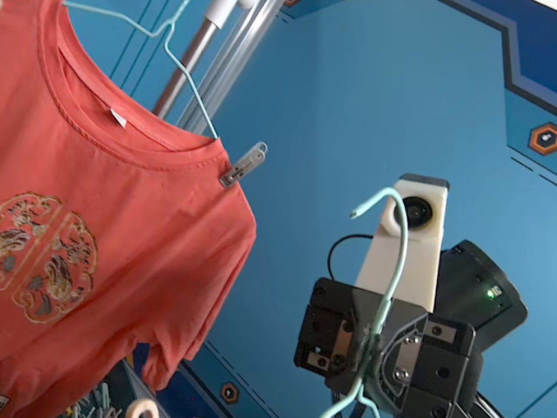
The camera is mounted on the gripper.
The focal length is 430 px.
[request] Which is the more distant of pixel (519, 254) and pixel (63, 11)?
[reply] Farther: pixel (519, 254)
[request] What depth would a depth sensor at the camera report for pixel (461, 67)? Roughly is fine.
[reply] Approximately 84cm.
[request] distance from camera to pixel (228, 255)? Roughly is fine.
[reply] Maybe 48cm.
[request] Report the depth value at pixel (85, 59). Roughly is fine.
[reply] Close to 39cm.
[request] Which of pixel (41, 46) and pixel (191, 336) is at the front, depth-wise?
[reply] Pixel (41, 46), by the look of it.
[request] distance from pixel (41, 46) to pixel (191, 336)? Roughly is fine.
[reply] Just about 33cm.
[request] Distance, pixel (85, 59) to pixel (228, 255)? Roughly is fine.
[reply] Close to 24cm.
